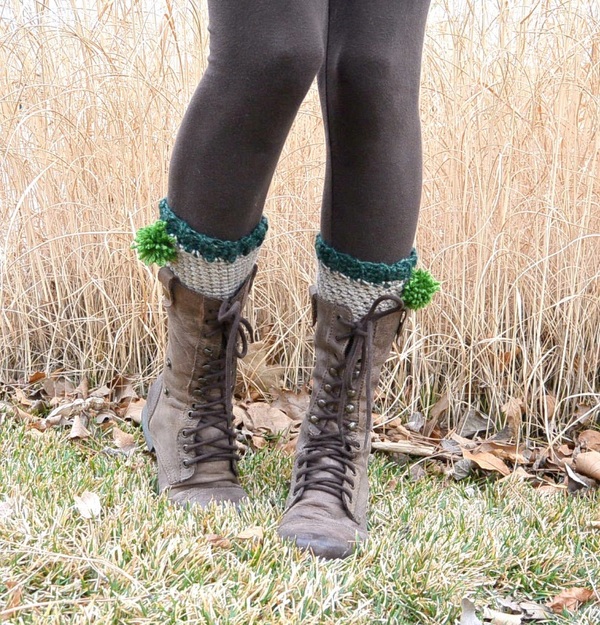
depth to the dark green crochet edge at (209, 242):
133 cm.
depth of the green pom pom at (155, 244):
135 cm.
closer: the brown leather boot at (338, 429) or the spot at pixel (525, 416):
The brown leather boot at (338, 429).
